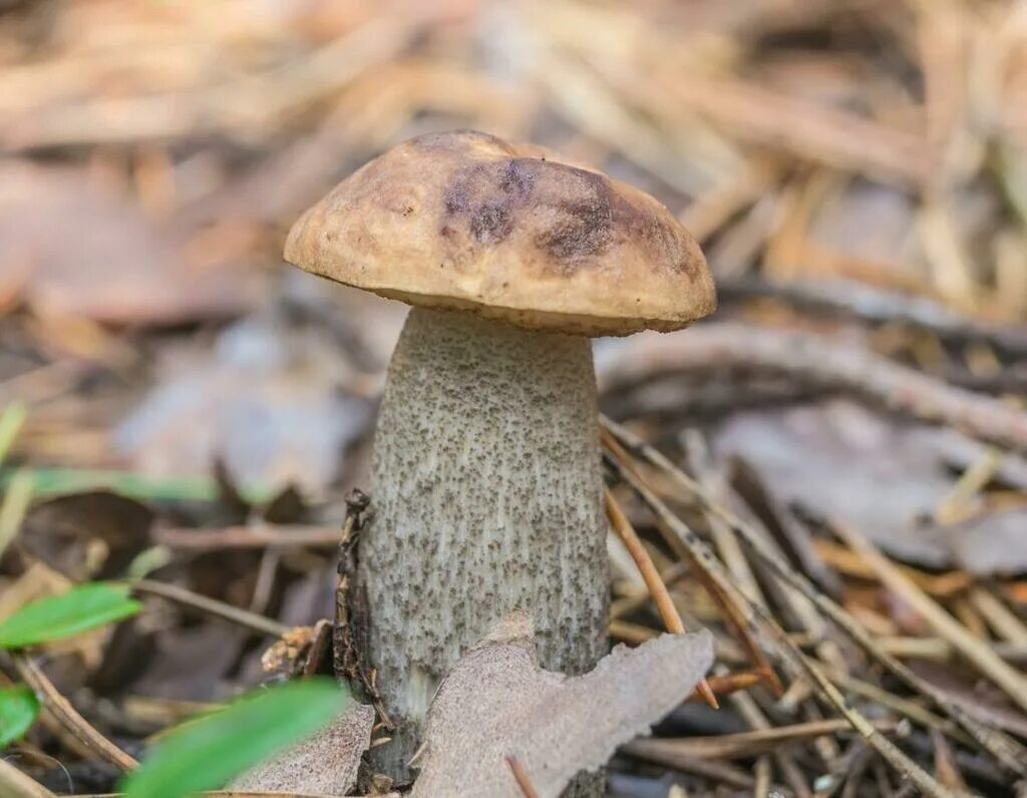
Is the mushroom stem at x=482, y=508 less than 10cm out from the lens? Yes or no?
No.

Need the camera-distance difference: the curved dry stick at x=651, y=582 minus the brown dead leaf at x=547, y=712.
Approx. 4.3cm.

Compare pixel x=464, y=291 with the thin branch at x=805, y=662: which one is closer to the camera?
Pixel x=464, y=291.

Along the optical axis, what's the offset from the brown mushroom cap at x=507, y=239 to pixel x=833, y=462?
Approx. 12.0cm.

Estimate depth: the mushroom at x=490, y=393.
Approx. 22.3cm.

